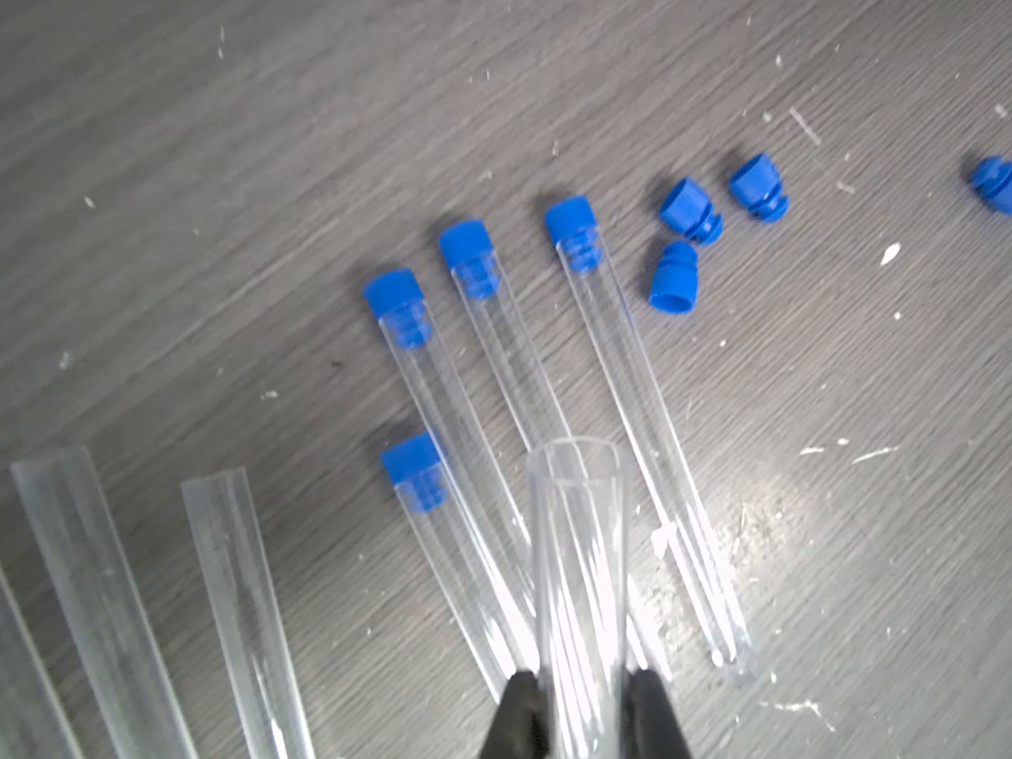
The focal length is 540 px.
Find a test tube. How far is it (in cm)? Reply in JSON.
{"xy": [220, 509], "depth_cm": 15.8}
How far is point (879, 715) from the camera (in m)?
0.204
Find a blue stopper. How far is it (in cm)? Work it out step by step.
Pixel: (756, 182)
Opposite edges: (743, 165), (781, 216)
Size in the image = sqrt((781 - 743)^2 + (216 - 165)^2) = 64 px
True size: about 2.2 cm
Distance from the camera = focal length * true size / size in the image = 540 * 2.2 / 64 = 18.6 cm
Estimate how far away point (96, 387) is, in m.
0.154
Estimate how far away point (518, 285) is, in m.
0.181
